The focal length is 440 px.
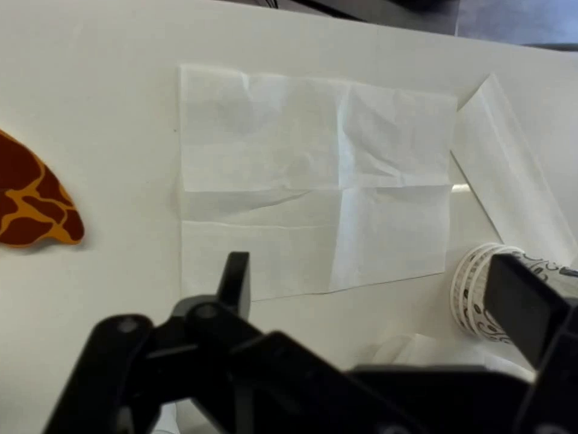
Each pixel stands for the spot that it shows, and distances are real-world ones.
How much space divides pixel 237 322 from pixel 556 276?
321 mm

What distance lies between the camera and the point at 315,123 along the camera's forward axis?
318mm

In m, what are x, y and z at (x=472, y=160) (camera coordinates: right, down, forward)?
(0.162, -0.050, 0.394)

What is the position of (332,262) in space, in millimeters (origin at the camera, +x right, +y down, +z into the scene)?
(33, 35, 338)

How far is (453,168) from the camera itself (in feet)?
1.265

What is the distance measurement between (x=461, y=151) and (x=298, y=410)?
0.355 m

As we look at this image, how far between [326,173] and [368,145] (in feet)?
0.145

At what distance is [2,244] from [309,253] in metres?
0.194

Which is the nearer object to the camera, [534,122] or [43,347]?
[43,347]

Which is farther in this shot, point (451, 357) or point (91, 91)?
point (451, 357)

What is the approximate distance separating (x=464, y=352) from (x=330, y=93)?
0.891 feet

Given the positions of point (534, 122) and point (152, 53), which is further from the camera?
point (534, 122)

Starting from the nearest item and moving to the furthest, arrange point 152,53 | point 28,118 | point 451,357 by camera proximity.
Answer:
point 28,118, point 152,53, point 451,357

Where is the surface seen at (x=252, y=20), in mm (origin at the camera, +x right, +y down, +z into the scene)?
(-24, -128, 289)

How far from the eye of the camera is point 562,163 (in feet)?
1.500

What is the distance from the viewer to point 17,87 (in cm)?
23.3

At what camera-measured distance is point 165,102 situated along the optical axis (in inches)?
10.60

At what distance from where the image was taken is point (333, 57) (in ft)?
1.049

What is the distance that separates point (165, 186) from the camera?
275 mm

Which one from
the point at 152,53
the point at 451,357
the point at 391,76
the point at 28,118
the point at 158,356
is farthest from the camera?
the point at 451,357

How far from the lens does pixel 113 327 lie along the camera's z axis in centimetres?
10.5

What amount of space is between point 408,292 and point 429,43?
0.677 ft

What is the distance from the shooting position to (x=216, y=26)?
278 millimetres
